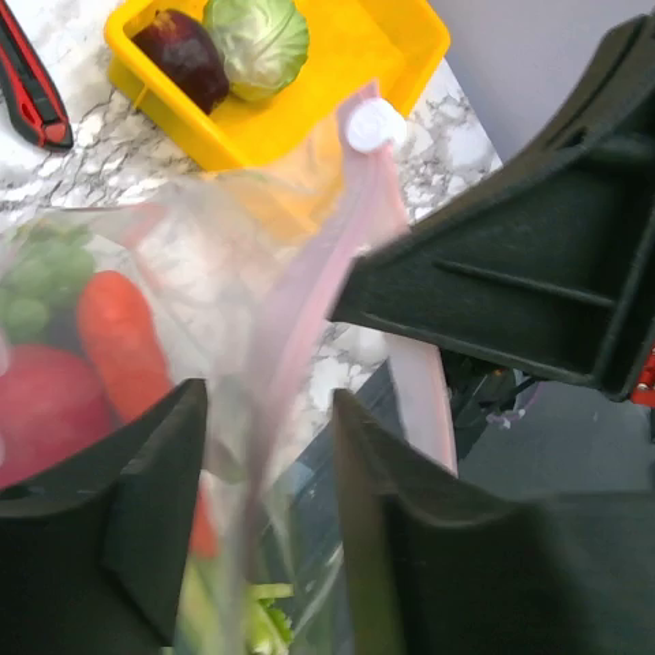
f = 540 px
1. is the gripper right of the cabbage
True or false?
True.
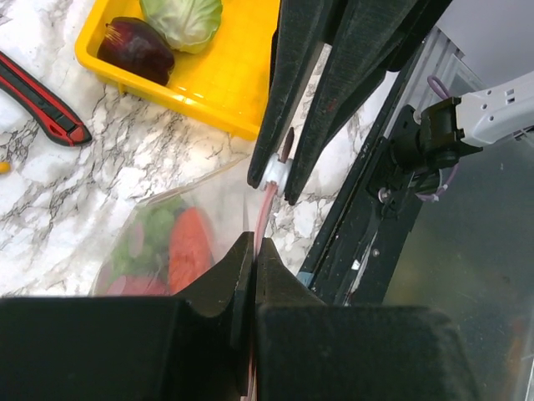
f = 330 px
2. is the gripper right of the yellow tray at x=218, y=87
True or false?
True.
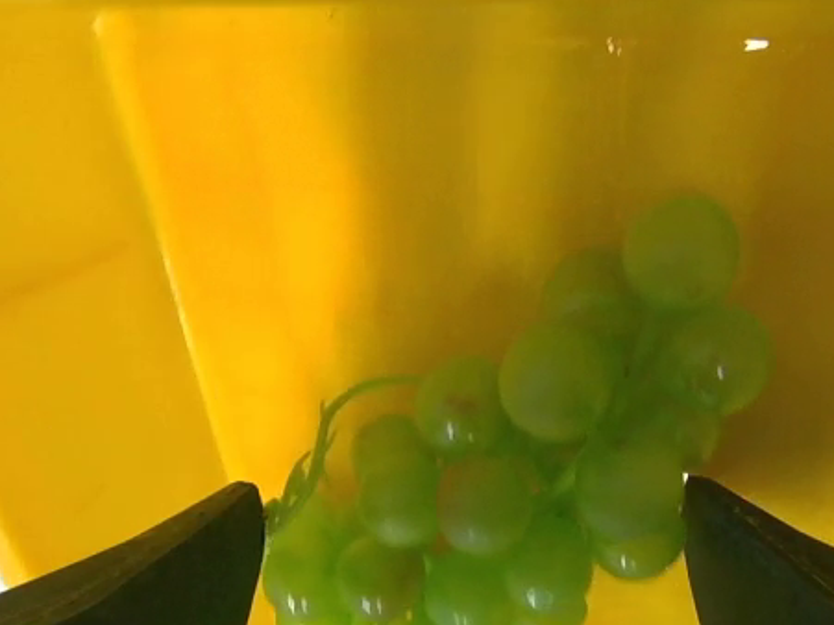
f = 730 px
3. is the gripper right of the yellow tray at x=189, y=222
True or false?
True.
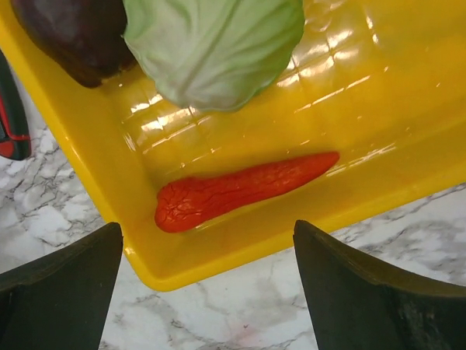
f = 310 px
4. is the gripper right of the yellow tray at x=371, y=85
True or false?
False.
